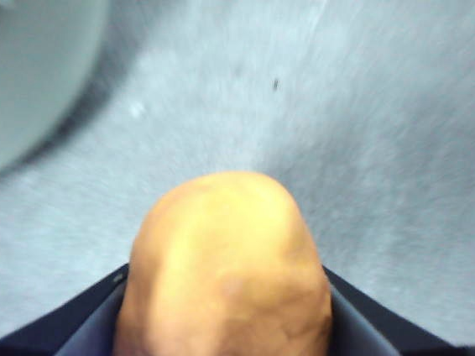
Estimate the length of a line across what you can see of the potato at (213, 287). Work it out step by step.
Real size: about 5.5 cm
Edge pixels: (126, 287), (329, 287)
Size in pixels = 329 - 126 = 203 px
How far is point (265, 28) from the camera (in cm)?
23.6
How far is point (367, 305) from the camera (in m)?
0.108
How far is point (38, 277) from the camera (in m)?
0.236
